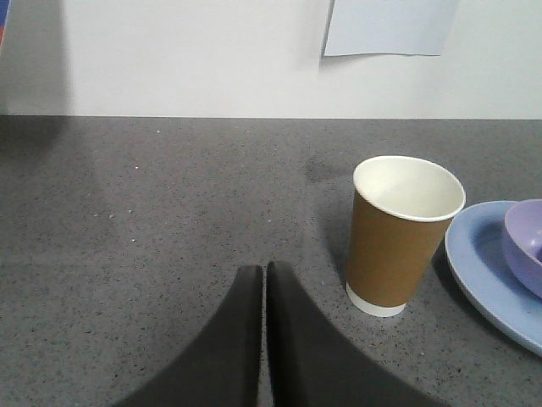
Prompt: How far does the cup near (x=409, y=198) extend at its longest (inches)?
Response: 6 in

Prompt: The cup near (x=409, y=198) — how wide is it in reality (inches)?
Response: 3 in

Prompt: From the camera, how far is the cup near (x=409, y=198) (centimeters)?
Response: 38 cm

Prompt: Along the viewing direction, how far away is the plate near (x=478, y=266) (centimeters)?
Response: 43 cm

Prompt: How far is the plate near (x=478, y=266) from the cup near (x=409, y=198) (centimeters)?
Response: 12 cm

